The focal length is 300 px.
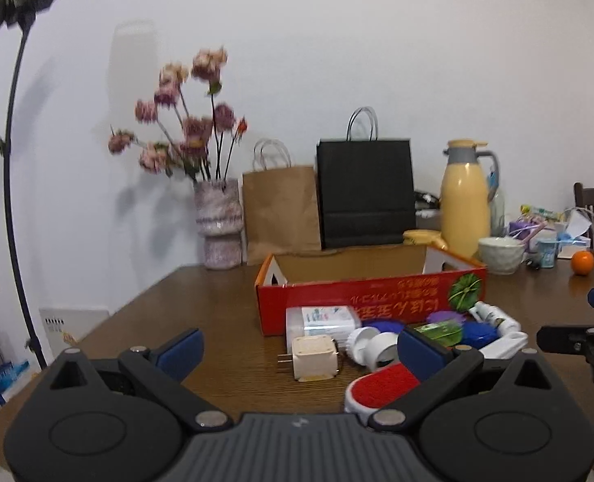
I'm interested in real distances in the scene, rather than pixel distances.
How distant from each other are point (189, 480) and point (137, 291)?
103.9cm

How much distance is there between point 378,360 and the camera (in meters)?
0.263

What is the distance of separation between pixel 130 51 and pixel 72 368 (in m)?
1.150

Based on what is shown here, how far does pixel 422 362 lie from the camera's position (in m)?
0.110

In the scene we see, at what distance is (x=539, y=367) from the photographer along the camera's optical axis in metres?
0.066

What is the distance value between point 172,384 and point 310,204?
0.760 metres

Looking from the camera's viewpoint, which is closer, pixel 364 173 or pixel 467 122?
pixel 364 173

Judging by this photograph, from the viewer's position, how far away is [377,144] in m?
0.759

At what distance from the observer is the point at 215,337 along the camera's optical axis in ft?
1.282

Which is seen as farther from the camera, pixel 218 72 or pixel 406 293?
pixel 218 72

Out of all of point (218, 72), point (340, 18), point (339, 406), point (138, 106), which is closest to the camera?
point (339, 406)

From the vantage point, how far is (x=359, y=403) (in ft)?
0.660

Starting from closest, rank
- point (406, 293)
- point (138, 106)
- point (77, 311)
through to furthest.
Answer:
1. point (406, 293)
2. point (138, 106)
3. point (77, 311)

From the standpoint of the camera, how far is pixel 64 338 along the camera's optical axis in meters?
0.939

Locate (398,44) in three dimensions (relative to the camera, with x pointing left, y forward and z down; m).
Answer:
(-0.329, 0.809, -0.655)

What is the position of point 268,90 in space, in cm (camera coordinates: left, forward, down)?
(8.8, 83.5, -45.4)

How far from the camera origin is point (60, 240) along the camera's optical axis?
2.934 ft

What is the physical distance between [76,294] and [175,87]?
0.848 metres

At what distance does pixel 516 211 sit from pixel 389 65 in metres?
0.677

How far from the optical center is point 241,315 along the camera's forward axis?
1.526 ft

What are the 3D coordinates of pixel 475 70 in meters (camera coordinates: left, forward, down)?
(-0.628, 0.816, -0.616)

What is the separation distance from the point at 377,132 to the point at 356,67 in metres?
0.223
